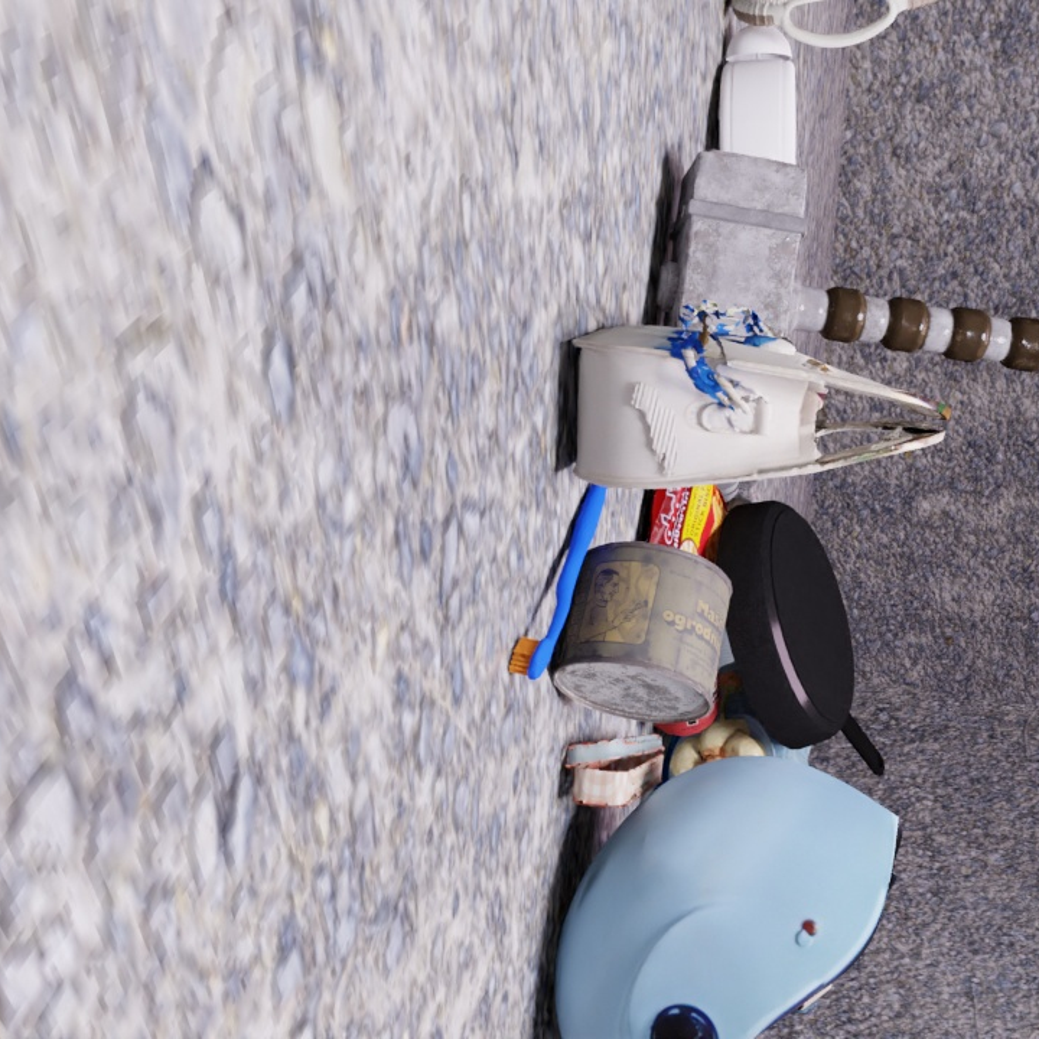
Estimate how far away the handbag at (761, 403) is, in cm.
71.9
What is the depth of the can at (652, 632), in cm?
74.3
